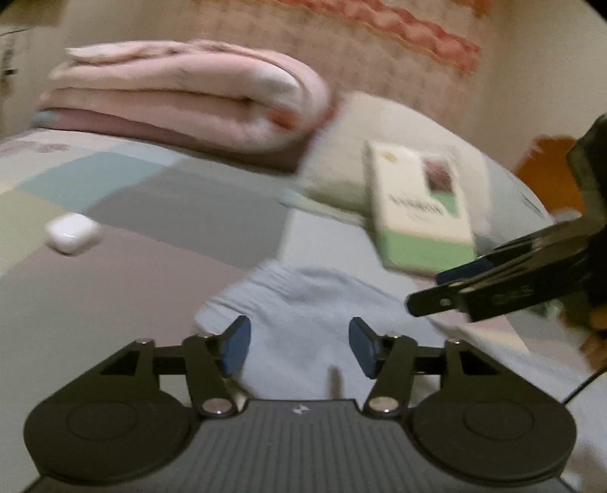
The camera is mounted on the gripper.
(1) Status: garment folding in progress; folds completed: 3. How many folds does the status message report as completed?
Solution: 3 folds
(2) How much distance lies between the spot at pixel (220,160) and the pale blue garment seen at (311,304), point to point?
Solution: The vector from the spot at pixel (220,160) to the pale blue garment seen at (311,304) has a length of 17.5 inches.
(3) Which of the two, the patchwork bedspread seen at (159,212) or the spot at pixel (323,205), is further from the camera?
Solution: Measured from the camera, the farther of the patchwork bedspread seen at (159,212) and the spot at pixel (323,205) is the spot at pixel (323,205).
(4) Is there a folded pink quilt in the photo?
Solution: Yes, a folded pink quilt is visible.
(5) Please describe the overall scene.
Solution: The photo shows a bed with a multicoloured cover, on which rest folded bedding, a pale blue-grey piece of fabric, and a cream and green package. A black gripper occupies the foreground, and part of another black robotic device is visible at the right edge. A patterned curtain hangs in the background.
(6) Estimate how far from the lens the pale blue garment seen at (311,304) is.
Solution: The range from the camera to the pale blue garment seen at (311,304) is 9.2 inches.
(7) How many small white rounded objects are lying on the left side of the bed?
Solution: There is one small white rounded object on the left side of the bed.
